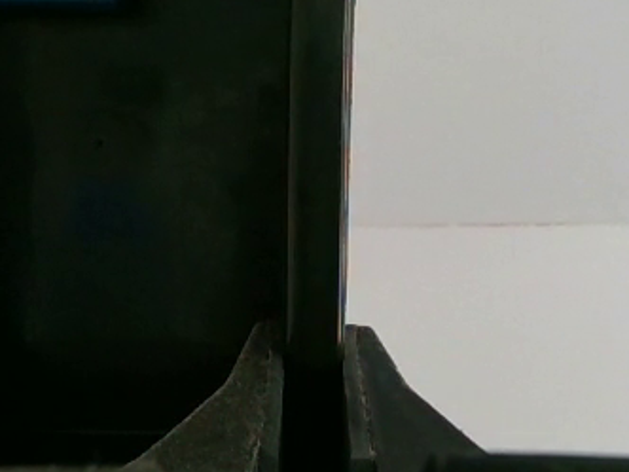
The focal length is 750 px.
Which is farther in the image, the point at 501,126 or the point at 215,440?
the point at 501,126

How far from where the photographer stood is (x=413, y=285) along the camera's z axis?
18.91 inches

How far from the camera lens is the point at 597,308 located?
461 mm

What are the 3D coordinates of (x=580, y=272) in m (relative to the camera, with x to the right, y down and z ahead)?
(0.170, 0.023, 0.474)

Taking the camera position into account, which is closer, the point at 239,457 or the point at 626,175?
the point at 239,457

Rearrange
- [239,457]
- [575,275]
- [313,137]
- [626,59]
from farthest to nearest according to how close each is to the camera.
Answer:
[575,275] > [626,59] > [313,137] > [239,457]

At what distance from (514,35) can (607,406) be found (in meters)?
0.23

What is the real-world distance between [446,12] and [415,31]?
0.02m

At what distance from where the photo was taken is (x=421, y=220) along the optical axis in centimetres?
48.9

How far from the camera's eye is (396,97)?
0.46 metres

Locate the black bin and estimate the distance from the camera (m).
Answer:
(315,48), 0.107 m

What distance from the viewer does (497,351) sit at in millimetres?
455

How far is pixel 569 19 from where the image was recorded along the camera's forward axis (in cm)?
43.7

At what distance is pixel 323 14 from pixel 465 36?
1.187 feet

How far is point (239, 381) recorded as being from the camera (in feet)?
0.35

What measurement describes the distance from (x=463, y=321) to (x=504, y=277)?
0.135 feet

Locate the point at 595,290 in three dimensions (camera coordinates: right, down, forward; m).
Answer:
(0.177, 0.034, 0.466)

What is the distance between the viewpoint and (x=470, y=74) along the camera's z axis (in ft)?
1.48
